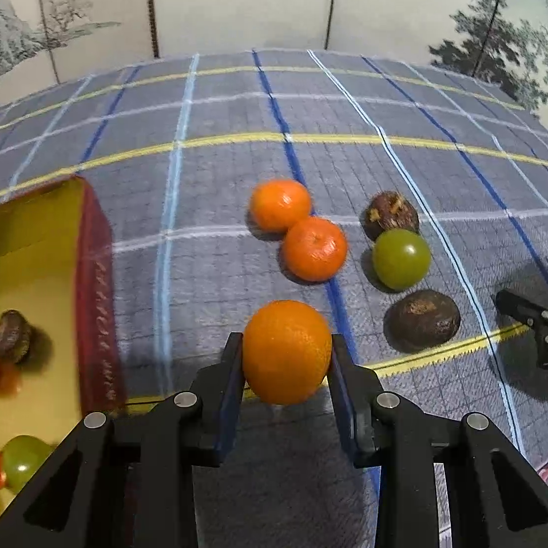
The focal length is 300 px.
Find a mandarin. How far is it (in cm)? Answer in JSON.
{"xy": [286, 352], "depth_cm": 9.5}
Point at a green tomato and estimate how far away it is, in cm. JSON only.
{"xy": [400, 258], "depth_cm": 16.6}
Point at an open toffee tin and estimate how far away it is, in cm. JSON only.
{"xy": [95, 284], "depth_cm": 14.3}
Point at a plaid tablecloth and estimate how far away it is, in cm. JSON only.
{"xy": [234, 165], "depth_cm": 24.6}
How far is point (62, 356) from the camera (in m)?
0.143
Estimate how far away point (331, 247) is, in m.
0.169
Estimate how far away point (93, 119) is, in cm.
30.1
